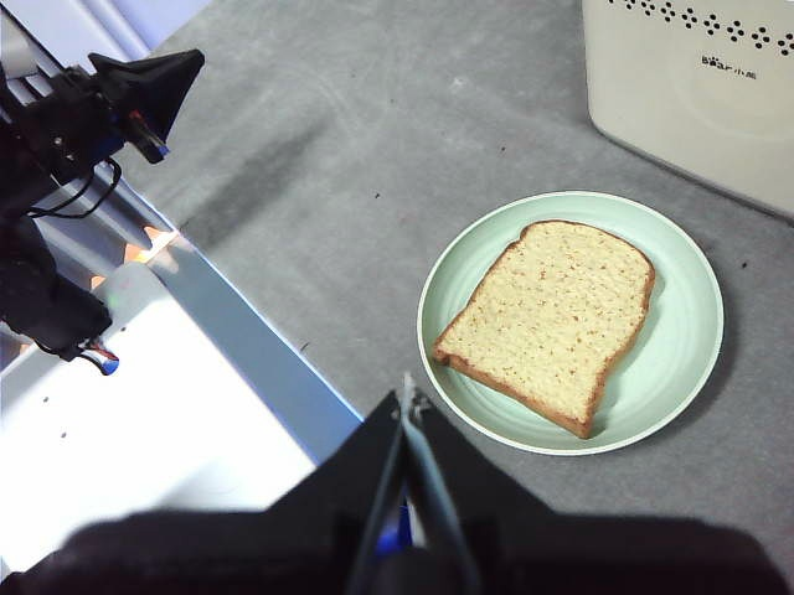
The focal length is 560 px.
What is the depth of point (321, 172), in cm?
55.6
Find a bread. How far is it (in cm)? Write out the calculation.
Location: (555, 310)
Edge pixels: (485, 276), (625, 351)
Span in pixels = √((625 - 485)² + (351 - 276)²) = 159 px
Real span ≈ 10.8 cm
Distance = focal length · real span / span in pixels = 560 · 10.8 / 159 = 38.0 cm
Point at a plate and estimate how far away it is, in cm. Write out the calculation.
Location: (663, 372)
Edge pixels: (417, 322), (722, 322)
Span in pixels = 722 - 417 = 305 px
Real span ≈ 19.6 cm
Distance = focal length · real span / span in pixels = 560 · 19.6 / 305 = 36.0 cm
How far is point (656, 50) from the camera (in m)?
0.34
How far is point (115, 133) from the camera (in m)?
0.42
